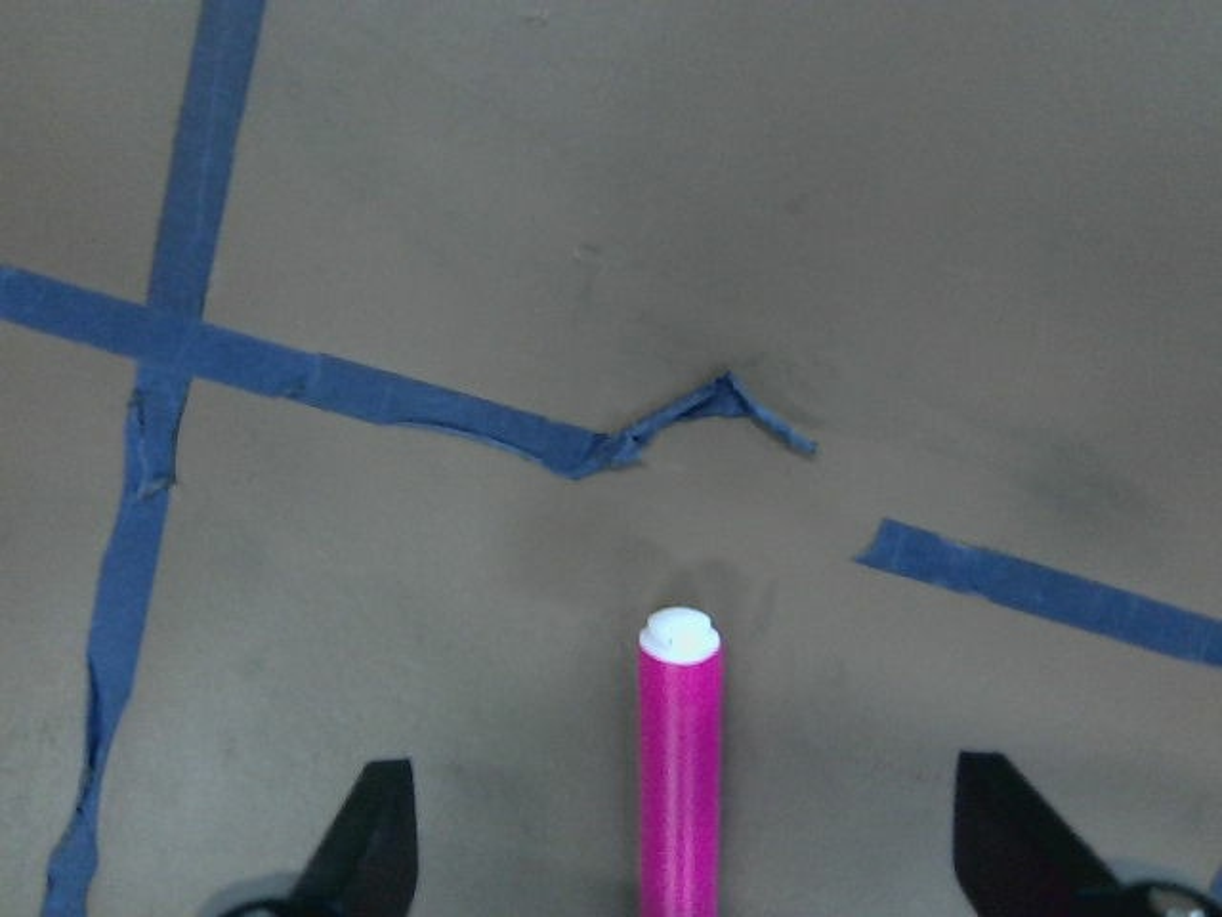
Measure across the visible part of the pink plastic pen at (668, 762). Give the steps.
Actual span ≈ 1.5 cm
Opposite edges: (640, 762), (718, 762)
Apparent span = 718 - 640 = 78 px
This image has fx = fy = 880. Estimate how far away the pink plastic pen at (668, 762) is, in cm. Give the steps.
Depth = focal length · actual span / apparent span = 880 · 1.5 / 78 = 16.9 cm
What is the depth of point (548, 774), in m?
0.181
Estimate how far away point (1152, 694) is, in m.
0.180
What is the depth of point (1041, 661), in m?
0.177
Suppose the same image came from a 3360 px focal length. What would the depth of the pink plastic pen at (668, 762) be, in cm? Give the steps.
Depth = focal length · actual span / apparent span = 3360 · 1.5 / 78 = 64.6 cm
